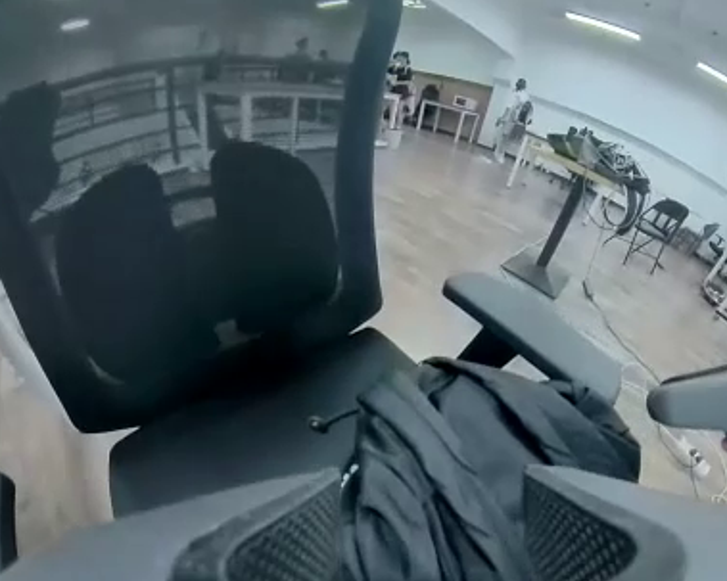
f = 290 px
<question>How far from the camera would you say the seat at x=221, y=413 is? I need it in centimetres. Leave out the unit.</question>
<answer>38.6</answer>
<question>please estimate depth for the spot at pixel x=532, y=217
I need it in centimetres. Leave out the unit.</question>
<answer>253.0</answer>
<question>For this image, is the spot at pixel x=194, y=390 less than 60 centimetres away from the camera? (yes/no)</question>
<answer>Yes</answer>
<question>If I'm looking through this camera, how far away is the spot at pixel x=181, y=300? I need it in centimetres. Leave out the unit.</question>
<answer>31.6</answer>
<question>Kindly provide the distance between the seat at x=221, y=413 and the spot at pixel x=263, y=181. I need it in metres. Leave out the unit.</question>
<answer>0.312</answer>
